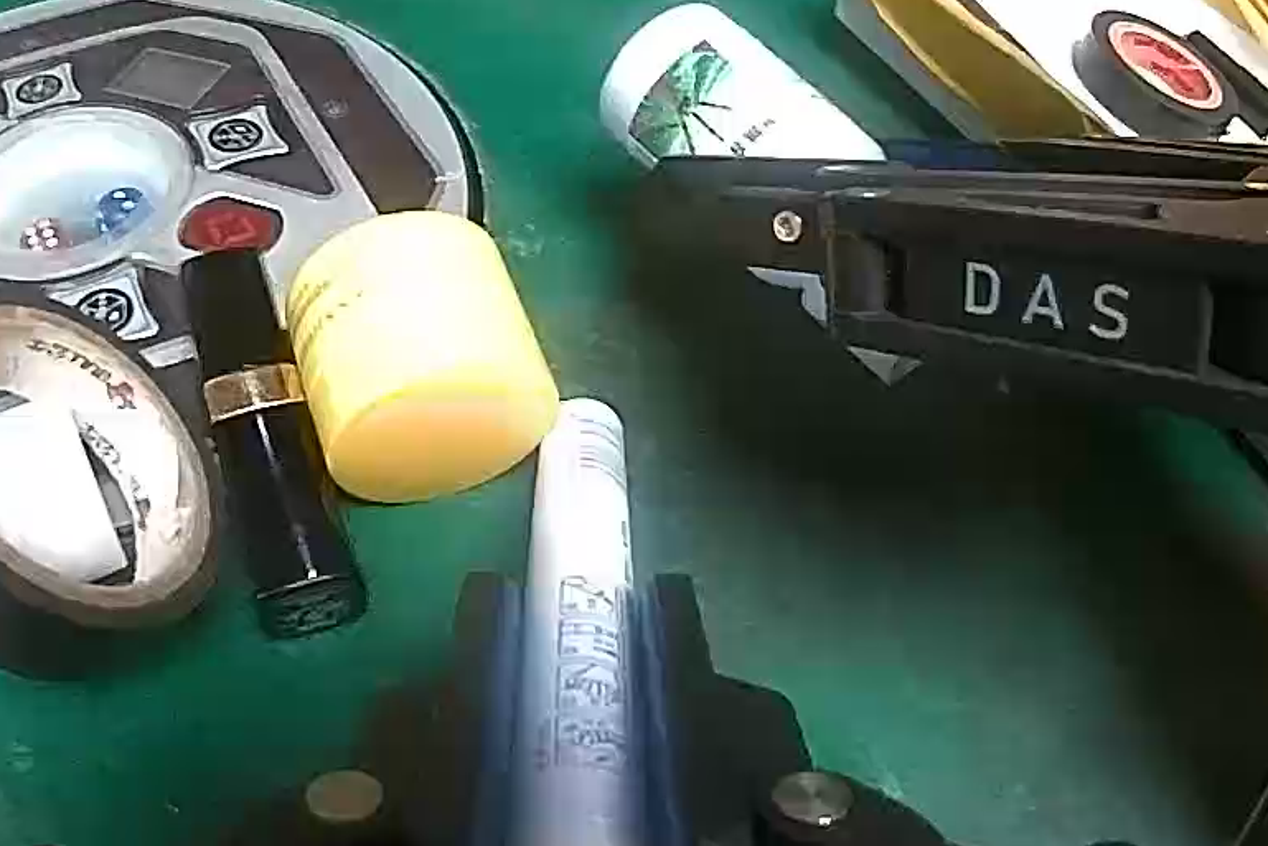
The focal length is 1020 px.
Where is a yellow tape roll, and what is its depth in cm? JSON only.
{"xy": [424, 355], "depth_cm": 15.0}
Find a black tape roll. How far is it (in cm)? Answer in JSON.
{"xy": [37, 495], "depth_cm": 12.5}
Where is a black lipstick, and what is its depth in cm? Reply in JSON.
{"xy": [276, 470], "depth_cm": 15.3}
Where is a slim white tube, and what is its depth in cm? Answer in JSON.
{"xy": [581, 800], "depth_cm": 9.5}
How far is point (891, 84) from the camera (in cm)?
29.5
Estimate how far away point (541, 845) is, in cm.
9.0
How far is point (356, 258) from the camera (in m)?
0.161
